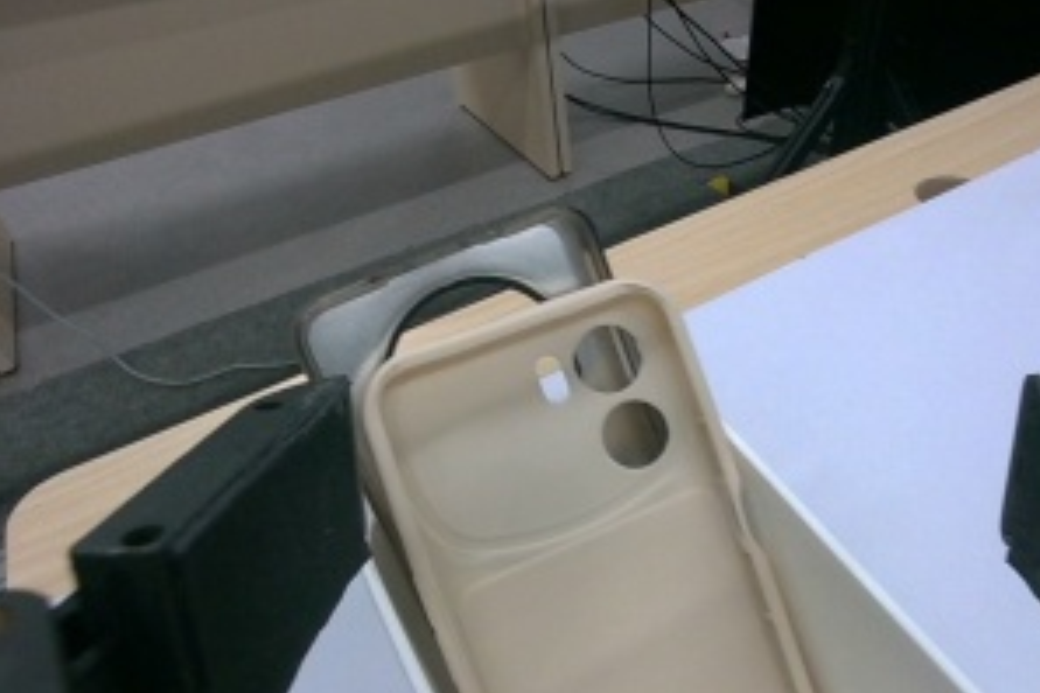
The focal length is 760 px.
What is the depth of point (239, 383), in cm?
137.7
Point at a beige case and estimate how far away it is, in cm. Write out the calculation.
Location: (555, 456)
Edge pixels: (435, 627), (742, 519)
Apparent size = √((742 − 435)² + (627 − 519)²) = 325 px
Physical size ≈ 8.1 cm
Depth = focal length × physical size ÷ apparent size = 760 × 8.1 ÷ 325 = 18.9 cm
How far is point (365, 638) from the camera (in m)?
0.272
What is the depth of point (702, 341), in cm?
37.5
